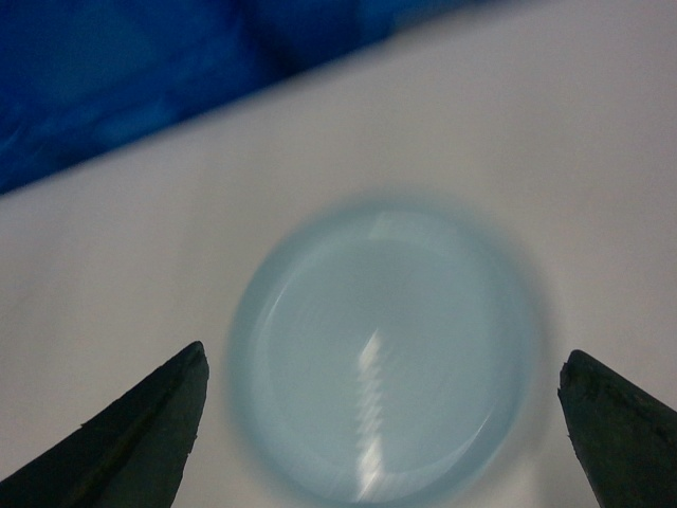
- up or down in the cam view to aim at the blurred blue tray
Options: up | down
- up
- Would the gripper have to move left or right to meet the blurred blue tray?
Options: right | left
- left
- In gripper-forward terms, how far away is the blurred blue tray from the tips?
Options: 37.8 centimeters | 70.4 centimeters
- 37.8 centimeters
